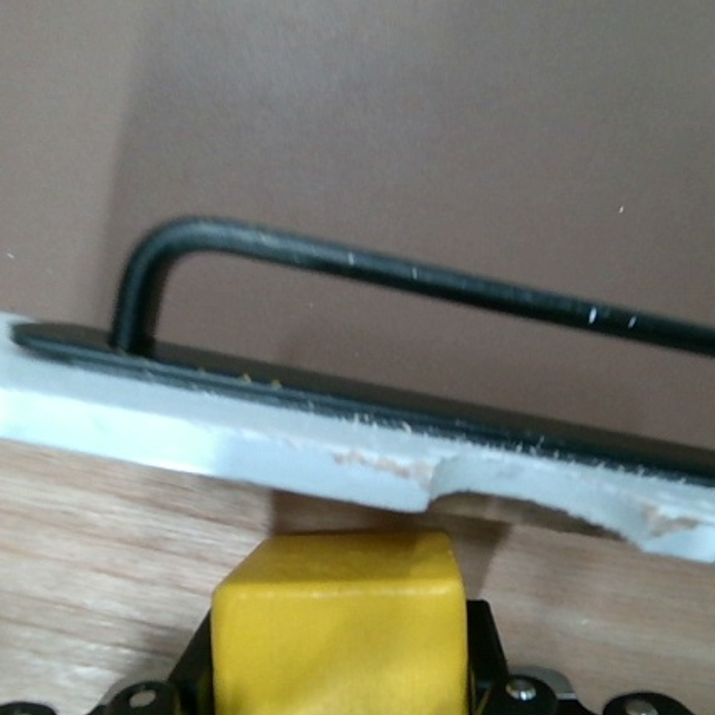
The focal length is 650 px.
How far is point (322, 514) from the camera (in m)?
0.166
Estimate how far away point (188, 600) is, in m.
0.172
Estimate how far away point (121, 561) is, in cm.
17.0
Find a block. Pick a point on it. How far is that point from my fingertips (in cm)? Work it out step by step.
Where the fingertips would meet: at (349, 630), depth: about 16.4 cm
Block: at (339, 630), depth: about 12.2 cm
Forward = object depth - fingertip depth = 12.2 - 16.4 = -4.2 cm
Right of the fingertips: about 0.1 cm
Down from the fingertips: about -1.5 cm
Straight-line distance = sqrt(forward^2 + right^2 + down^2) = sqrt((-4.2)^2 + 0.1^2 + (-1.5)^2) = 4.5 cm
